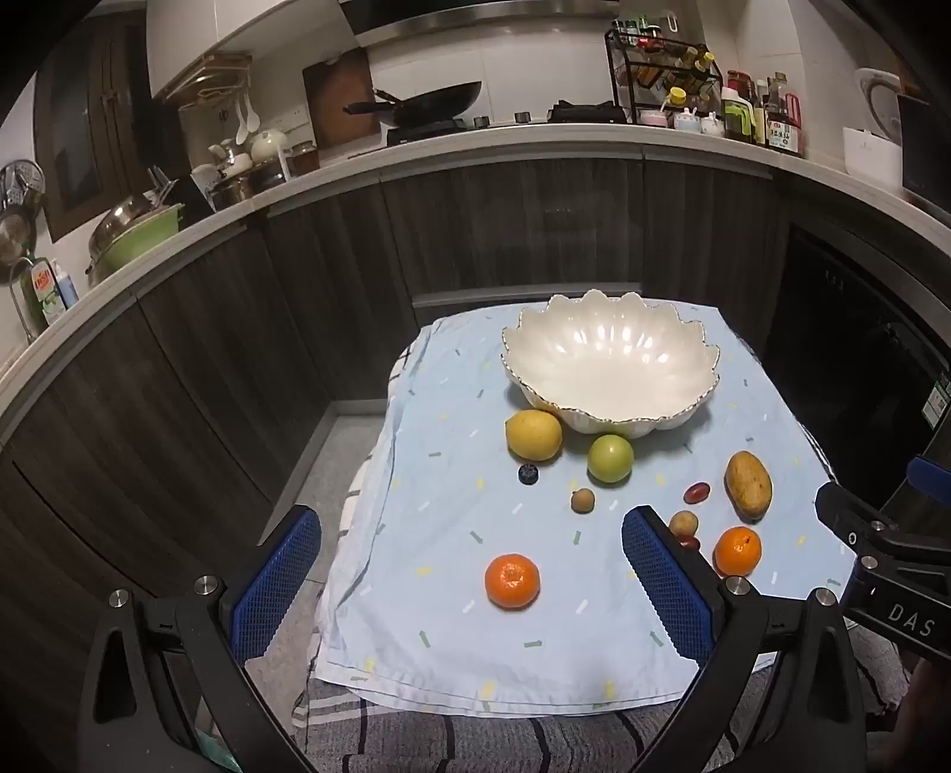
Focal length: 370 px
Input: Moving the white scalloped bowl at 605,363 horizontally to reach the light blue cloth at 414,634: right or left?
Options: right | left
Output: left
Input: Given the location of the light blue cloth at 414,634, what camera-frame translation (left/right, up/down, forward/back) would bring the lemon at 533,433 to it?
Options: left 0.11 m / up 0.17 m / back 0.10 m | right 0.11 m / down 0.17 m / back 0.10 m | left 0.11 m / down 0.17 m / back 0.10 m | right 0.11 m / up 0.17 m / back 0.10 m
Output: left 0.11 m / down 0.17 m / back 0.10 m
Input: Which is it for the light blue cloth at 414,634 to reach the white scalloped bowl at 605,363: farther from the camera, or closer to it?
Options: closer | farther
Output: farther
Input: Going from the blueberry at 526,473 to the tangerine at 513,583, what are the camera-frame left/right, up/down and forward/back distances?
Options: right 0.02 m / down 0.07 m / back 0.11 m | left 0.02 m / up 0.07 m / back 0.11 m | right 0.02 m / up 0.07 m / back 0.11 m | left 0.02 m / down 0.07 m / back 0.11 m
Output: left 0.02 m / down 0.07 m / back 0.11 m
